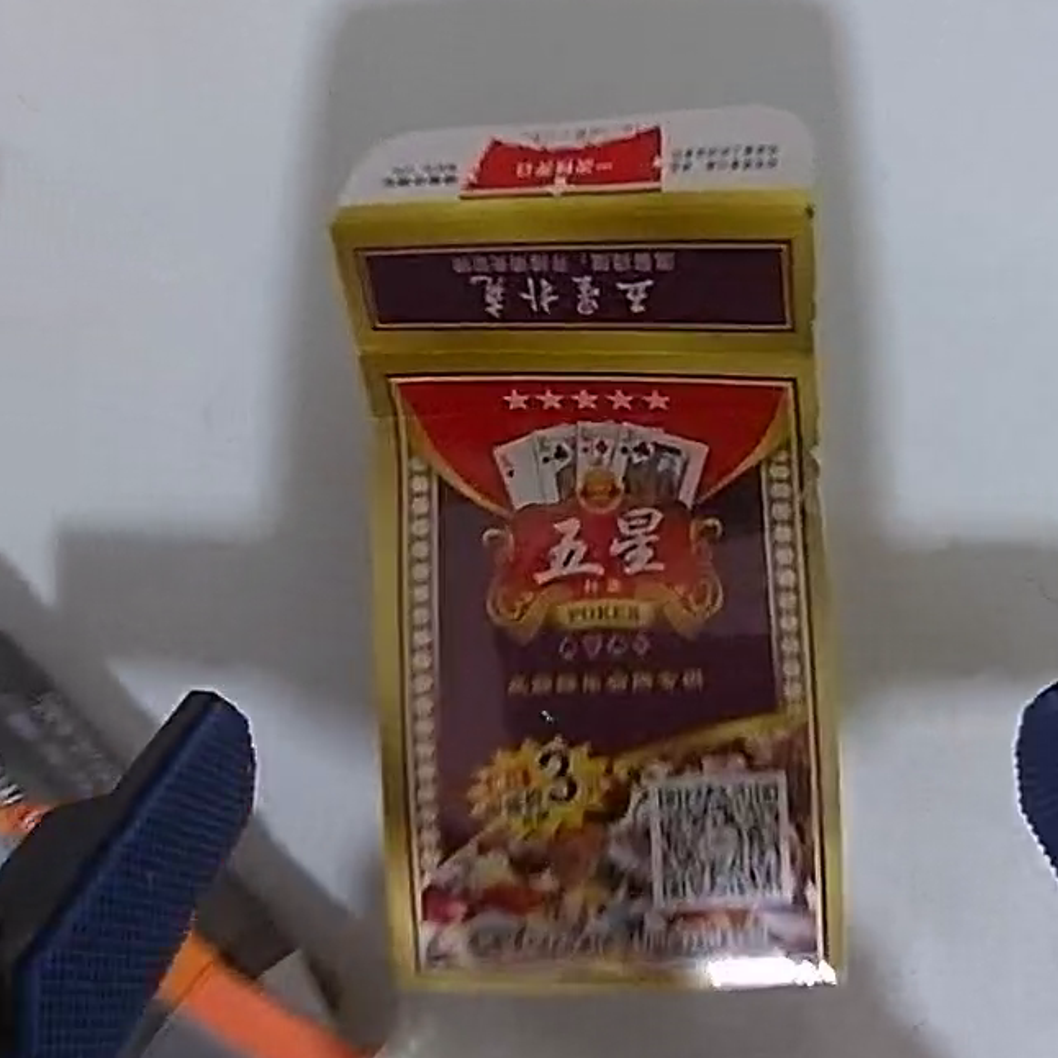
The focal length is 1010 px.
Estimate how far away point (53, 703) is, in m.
0.128
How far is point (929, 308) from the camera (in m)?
0.153
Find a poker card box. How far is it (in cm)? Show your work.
Location: (601, 619)
Edge pixels: (376, 601), (823, 577)
Size in the image = √((823 - 376)² + (601 - 577)²) = 448 px
Real size ≈ 5.7 cm
Depth = focal length · real size / size in the image = 1010 · 5.7 / 448 = 12.9 cm
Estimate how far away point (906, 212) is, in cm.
15.7
